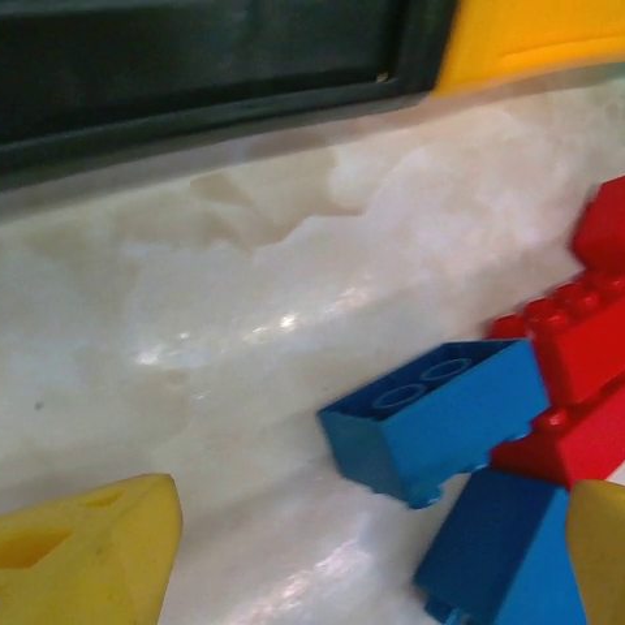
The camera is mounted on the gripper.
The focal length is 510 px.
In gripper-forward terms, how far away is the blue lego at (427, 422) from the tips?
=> 0.8 in.
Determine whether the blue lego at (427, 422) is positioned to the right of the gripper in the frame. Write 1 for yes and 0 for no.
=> 1
